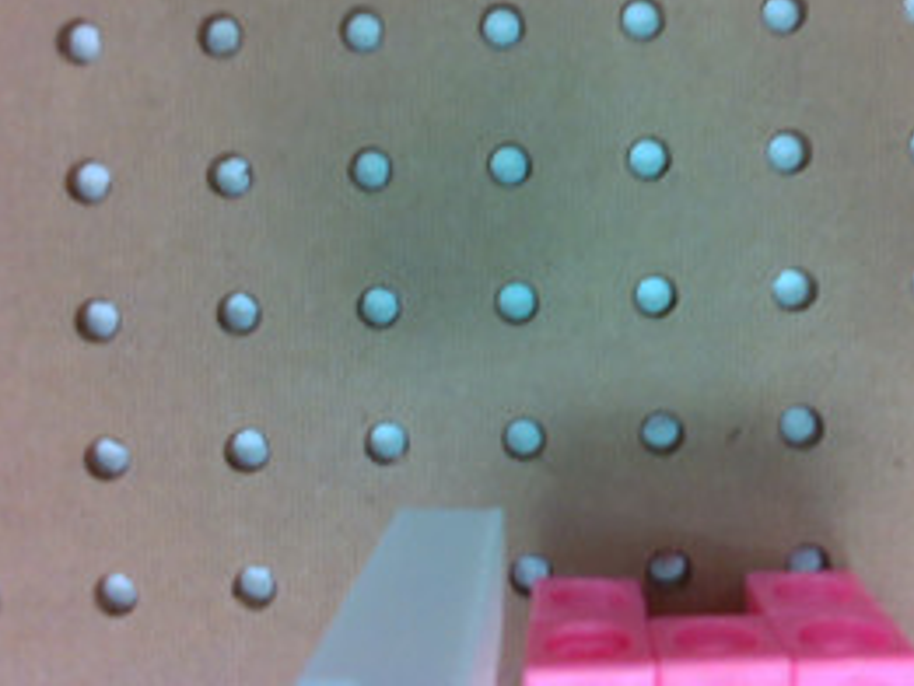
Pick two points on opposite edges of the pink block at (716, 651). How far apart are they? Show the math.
True span ≈ 1.9 cm
Opposite edges: (656, 651), (786, 651)
Apparent span = 786 - 656 = 130 px
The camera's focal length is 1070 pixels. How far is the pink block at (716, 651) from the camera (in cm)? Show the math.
Distance from the camera = focal length · true span / apparent span = 1070 · 1.9 / 130 = 15.6 cm
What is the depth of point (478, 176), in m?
0.195
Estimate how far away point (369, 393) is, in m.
0.196
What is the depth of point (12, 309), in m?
0.196
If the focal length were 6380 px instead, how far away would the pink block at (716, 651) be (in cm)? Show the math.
Distance from the camera = focal length · true span / apparent span = 6380 · 1.9 / 130 = 93.2 cm
